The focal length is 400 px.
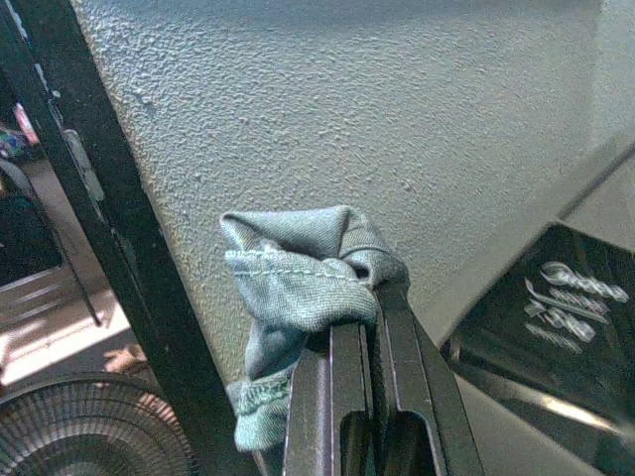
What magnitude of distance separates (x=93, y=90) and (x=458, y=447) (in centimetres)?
19.9

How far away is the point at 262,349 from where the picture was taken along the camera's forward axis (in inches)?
3.64

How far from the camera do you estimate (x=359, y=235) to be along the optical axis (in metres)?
0.109

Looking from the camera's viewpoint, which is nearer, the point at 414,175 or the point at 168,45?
the point at 168,45

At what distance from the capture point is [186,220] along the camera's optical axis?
0.730 ft

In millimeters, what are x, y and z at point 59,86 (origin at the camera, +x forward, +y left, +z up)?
(173, 113, 63)

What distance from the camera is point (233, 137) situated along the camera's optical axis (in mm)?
231

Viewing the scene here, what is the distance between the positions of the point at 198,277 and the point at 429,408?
190mm

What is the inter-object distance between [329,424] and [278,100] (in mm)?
212

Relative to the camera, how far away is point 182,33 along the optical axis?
7.85 inches

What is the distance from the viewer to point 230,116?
22.7 cm

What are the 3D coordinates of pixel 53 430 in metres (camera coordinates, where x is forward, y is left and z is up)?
(0.499, 0.332, -0.248)

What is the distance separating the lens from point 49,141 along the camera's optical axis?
0.578 feet

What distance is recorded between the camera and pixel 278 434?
8.7cm

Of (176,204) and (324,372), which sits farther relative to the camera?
(176,204)

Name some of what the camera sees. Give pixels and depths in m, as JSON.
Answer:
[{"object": "bunched cloth", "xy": [297, 278], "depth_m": 0.086}]

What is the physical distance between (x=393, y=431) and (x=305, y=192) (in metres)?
0.217

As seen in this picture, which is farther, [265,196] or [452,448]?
[265,196]
